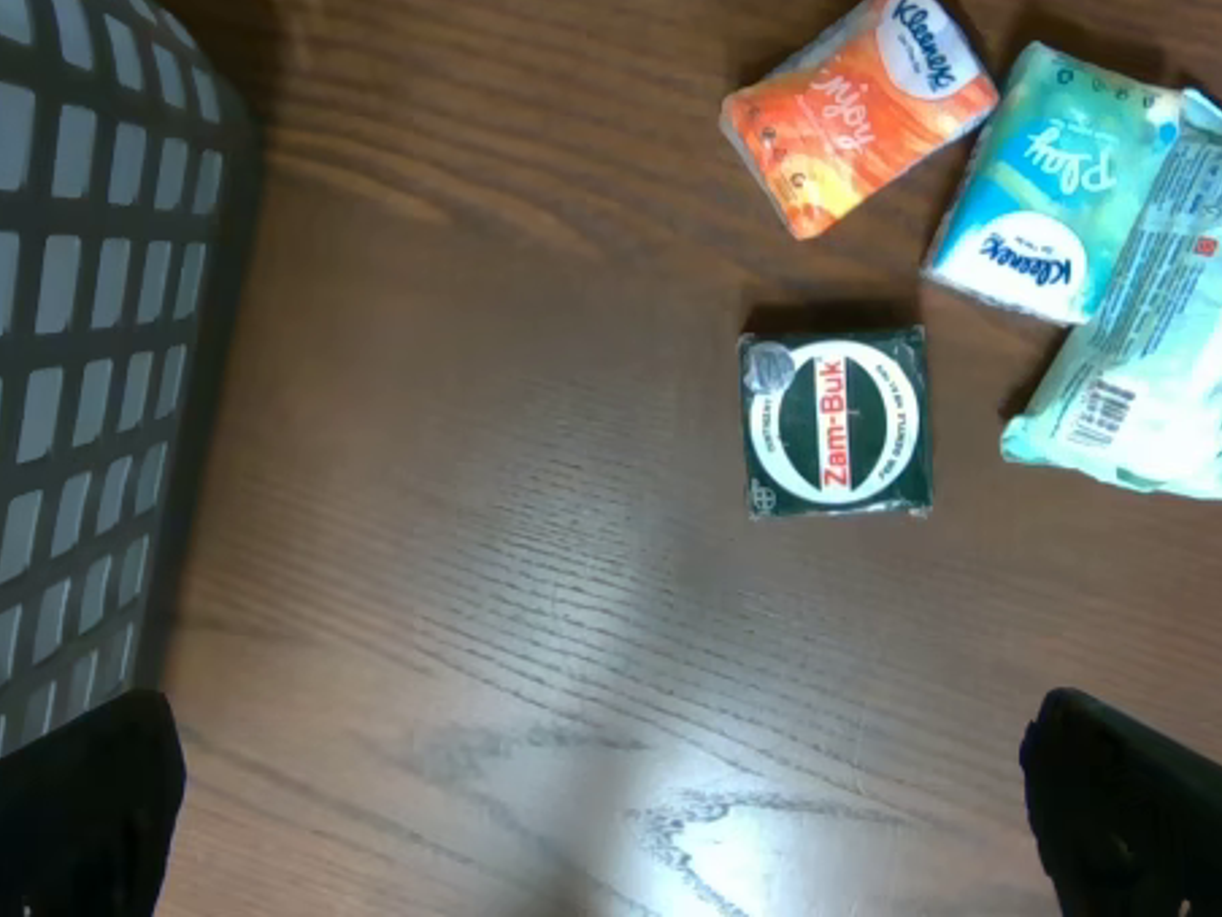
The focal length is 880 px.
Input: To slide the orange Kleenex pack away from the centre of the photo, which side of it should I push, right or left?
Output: left
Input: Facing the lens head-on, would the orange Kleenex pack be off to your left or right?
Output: left
